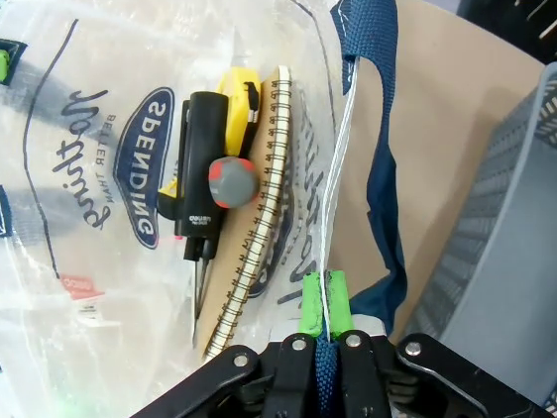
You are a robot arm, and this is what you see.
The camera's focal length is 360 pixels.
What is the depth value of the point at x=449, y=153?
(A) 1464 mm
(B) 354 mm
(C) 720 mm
(B) 354 mm
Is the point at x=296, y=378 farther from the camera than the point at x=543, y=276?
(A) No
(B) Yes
(A) No
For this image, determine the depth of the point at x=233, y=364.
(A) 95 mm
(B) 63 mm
(A) 95 mm
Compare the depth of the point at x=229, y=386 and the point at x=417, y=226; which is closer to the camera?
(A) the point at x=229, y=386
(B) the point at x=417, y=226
(A) the point at x=229, y=386
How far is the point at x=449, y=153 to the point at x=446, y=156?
6 mm.
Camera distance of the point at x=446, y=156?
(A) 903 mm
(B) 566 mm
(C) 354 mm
(C) 354 mm
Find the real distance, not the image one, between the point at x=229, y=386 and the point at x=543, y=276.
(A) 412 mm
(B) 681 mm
(A) 412 mm
